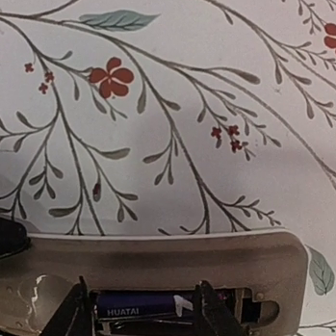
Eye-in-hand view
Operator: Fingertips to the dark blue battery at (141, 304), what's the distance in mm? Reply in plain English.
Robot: The gap from the gripper tips to the dark blue battery at (141, 304) is around 10 mm.
